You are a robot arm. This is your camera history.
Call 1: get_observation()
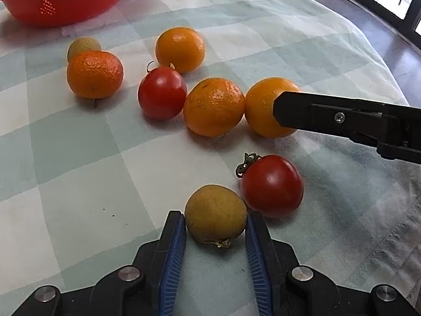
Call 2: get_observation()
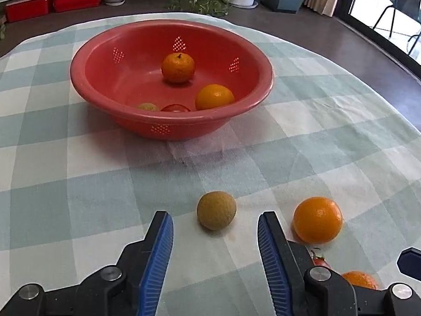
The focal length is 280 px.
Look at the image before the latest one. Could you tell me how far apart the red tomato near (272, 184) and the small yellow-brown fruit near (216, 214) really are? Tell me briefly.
About 0.03 m.
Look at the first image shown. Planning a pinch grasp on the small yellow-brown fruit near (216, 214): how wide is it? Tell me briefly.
I'd put it at 0.03 m.
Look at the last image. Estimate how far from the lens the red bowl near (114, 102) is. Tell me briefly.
Somewhere near 0.20 m.
